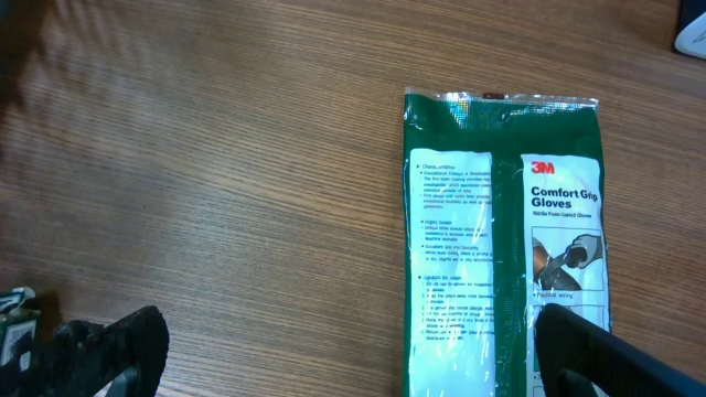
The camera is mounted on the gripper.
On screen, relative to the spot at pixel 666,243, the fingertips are lower.
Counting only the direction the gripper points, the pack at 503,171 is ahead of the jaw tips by 14.6 centimetres.
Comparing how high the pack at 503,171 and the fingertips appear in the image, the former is higher.
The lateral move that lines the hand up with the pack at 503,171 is 9.8 centimetres to the right.
